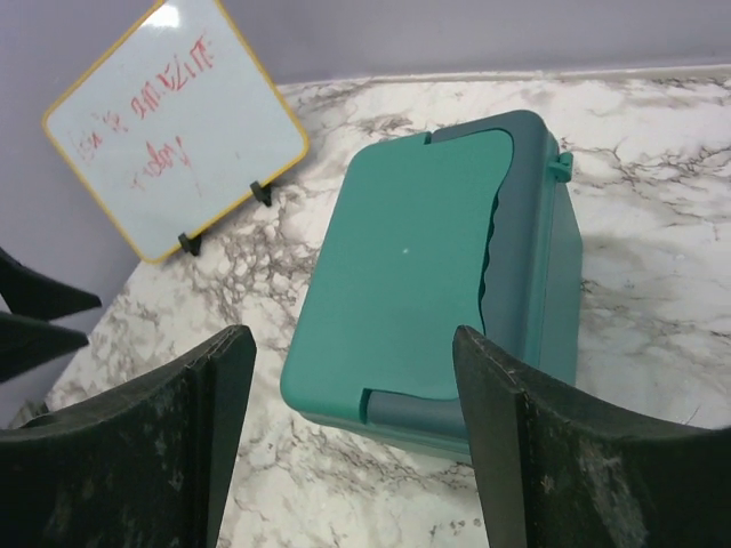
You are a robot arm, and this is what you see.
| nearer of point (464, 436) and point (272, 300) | point (464, 436) |
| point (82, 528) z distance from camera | 6.4 centimeters |
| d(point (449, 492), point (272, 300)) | 32.0 centimeters |
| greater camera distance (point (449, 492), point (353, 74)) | point (353, 74) |
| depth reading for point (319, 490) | 40.8 centimeters |
